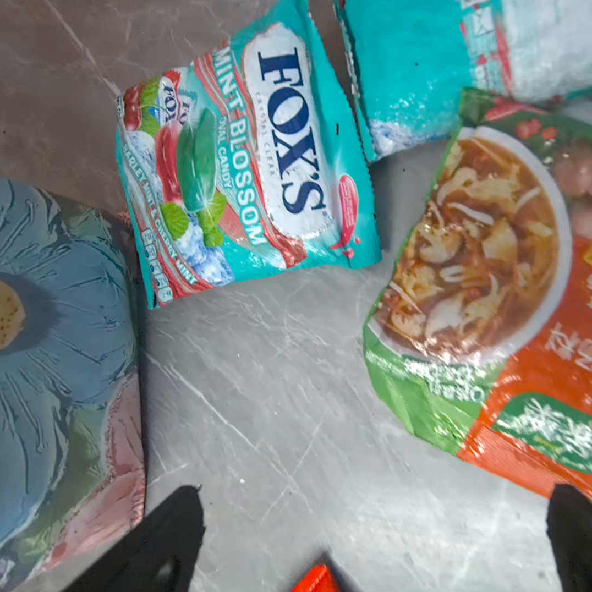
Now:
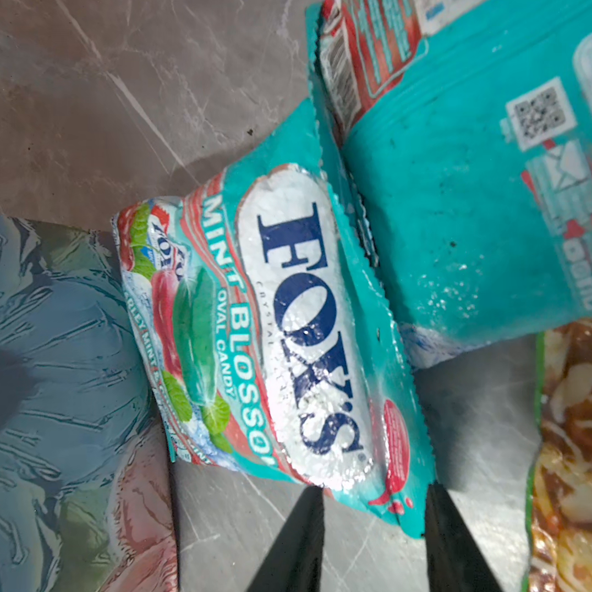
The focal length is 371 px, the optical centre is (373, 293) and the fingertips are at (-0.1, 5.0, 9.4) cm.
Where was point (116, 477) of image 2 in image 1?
[108, 406]
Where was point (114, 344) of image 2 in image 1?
[112, 298]
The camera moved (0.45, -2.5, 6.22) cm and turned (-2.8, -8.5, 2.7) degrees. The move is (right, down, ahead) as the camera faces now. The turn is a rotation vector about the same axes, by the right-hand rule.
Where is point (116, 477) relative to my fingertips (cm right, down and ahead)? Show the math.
In image 1: (108, 406)
Lens distortion: small
Without the rotation = (108, 406) rotated by (2.8, 8.5, -2.7) degrees = (191, 388)
Parallax in y = 388 - 477 = -89 px
Pixels from centre = 388 - 293 = 95 px
Depth = (focal length * move down - pixels from centre * move ahead) / parallax = (371 * (-2.5) - 95 * 6.22) / (-89) = (-927.5 - 590.9) / (-89) = -1518.4 / (-89) = 17.1 cm
Right of the camera: about -11.8 cm
Down from the camera: about 8.0 cm
From the fingertips = (right, down, depth) - fingertips = (-11.8, 8.0, 17.1) - (-0.1, 5.0, 9.4) = (-11.7, 3.0, 7.7) cm
Would the fingertips close on that exact spot? no
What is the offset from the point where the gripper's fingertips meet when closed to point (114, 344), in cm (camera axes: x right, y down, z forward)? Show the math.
In image 1: (112, 298)
Lens distortion: small
Without the rotation = (112, 298) rotated by (2.8, 8.5, -2.7) degrees = (187, 290)
Parallax in x = 187 - 114 = 73 px
Pixels from centre = 187 - 373 = -186 px
Depth = (focal length * move right - pixels from centre * move ahead) / parallax = (371 * 0.45 - (-186) * 6.22) / 73 = (166.95 - (-1156.92)) / 73 = 1323.87 / 73 = 18.1 cm
Right of the camera = (x - centre x) * depth / focal length = (114 - 373) * 18.1 / 371 = -12.6 cm
Down from the camera = (y - centre y) * depth / focal length = (344 - 293) * 18.1 / 371 = 2.5 cm
From the fingertips = (right, down, depth) - fingertips = (-12.6, 2.5, 18.1) - (-0.1, 5.0, 9.4) = (-12.5, -2.5, 8.7) cm
Would the fingertips close on that exact spot? no
